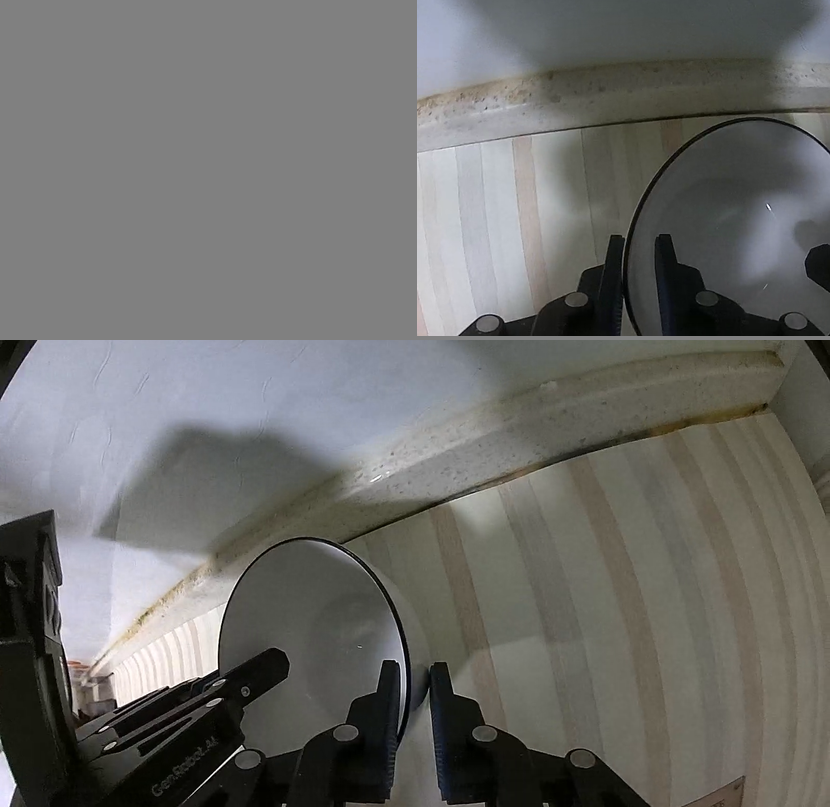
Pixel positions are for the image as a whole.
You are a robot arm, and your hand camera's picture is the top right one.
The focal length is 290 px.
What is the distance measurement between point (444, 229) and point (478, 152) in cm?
5.6

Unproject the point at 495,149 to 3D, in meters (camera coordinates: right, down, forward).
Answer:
(-0.082, -0.011, 0.174)

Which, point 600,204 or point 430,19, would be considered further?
point 600,204

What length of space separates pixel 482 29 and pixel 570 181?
0.332 feet

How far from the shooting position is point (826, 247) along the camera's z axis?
11.3cm

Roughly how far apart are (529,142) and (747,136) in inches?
5.00

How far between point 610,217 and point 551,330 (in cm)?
11.3

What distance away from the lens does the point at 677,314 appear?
0.235 ft

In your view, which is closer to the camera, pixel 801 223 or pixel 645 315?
pixel 645 315

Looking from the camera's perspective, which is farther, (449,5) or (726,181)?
(726,181)

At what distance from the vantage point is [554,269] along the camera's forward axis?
6.60 inches

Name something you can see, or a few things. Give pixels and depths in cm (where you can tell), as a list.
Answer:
- bowl [745,225]: 14.8 cm
- ledge [588,101]
- striped wooden board [423,225]: 16.3 cm

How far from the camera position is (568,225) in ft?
0.564

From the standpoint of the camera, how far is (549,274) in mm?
167

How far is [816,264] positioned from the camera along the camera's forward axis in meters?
0.114

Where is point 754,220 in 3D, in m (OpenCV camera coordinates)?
(0.072, 0.029, 0.147)

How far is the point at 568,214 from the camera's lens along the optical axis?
173 millimetres

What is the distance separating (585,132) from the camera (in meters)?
0.180
